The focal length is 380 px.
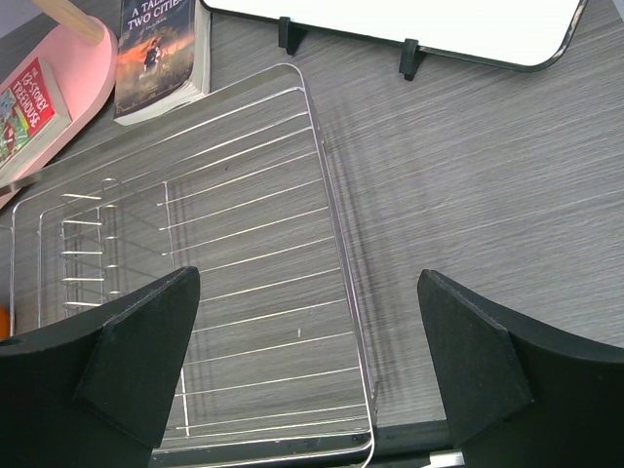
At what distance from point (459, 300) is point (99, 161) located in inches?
21.62

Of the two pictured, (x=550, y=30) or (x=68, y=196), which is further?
(x=68, y=196)

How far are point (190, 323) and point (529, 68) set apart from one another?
339 millimetres

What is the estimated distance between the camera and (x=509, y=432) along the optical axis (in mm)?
82

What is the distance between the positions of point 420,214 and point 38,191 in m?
0.546

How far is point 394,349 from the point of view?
34.9cm

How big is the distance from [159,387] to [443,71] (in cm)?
38.1

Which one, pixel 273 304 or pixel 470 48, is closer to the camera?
pixel 470 48

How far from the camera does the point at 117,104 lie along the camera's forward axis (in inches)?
19.94

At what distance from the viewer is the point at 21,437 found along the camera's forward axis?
0.063 meters

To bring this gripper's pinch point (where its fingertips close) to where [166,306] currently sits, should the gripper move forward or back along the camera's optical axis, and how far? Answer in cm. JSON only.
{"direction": "back", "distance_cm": 3.2}

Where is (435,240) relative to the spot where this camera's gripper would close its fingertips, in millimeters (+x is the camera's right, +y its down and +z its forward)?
(116, -12, 204)

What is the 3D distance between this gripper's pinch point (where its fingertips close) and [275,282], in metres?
0.257

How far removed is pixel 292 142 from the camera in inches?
16.71

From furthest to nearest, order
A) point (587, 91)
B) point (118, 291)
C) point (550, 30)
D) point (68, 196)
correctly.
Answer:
1. point (68, 196)
2. point (118, 291)
3. point (587, 91)
4. point (550, 30)

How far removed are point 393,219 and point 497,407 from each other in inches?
11.41

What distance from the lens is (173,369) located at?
124mm

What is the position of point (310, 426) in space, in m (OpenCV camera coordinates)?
(-0.003, 0.184, 0.363)

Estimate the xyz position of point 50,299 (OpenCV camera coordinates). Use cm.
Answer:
(-35.6, 9.0, 51.0)

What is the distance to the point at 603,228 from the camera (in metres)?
0.309

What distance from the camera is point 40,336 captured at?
3.08 inches

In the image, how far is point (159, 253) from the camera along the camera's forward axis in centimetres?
46.0

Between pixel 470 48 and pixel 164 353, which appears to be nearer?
pixel 164 353

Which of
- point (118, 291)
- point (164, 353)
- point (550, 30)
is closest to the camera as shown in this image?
point (164, 353)

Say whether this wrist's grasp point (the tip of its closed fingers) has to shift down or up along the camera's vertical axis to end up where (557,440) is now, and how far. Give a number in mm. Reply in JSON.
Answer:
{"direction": "down", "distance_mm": 20}

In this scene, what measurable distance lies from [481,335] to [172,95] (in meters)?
0.465

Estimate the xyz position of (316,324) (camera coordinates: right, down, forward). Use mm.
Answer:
(3, 90, 378)
